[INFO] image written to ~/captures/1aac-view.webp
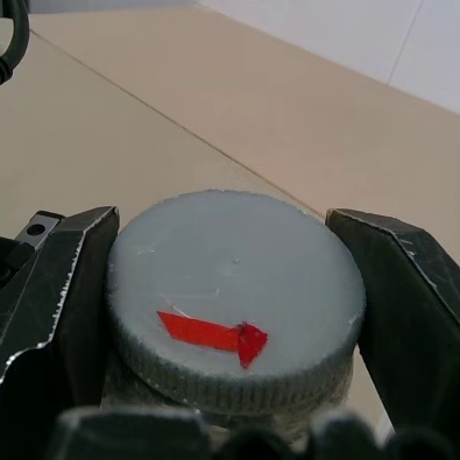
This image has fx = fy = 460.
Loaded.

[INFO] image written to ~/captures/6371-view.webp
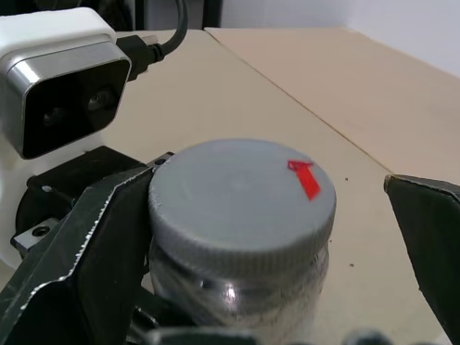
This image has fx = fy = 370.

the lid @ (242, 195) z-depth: 0.09m
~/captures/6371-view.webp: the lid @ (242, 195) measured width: 0.04m
